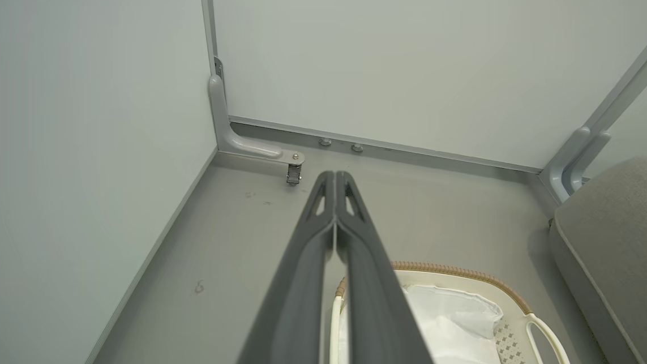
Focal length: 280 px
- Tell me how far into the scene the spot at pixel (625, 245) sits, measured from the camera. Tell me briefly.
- The depth of the spot at pixel (625, 245) is 43.8 centimeters.
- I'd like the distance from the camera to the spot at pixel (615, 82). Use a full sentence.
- The z-distance from the camera to the spot at pixel (615, 82) is 59.2 centimeters.
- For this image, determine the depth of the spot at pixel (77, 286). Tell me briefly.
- The depth of the spot at pixel (77, 286) is 30.2 centimeters.
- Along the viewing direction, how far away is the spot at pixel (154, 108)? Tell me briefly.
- The spot at pixel (154, 108) sits 38.0 centimeters from the camera.
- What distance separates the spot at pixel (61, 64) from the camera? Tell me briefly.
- The depth of the spot at pixel (61, 64) is 22.8 centimeters.
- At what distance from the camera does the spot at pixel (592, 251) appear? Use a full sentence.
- The spot at pixel (592, 251) lies at roughly 49.3 centimeters from the camera.
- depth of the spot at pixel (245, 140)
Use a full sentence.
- As far as I can tell, the spot at pixel (245, 140) is 64.7 centimeters from the camera.
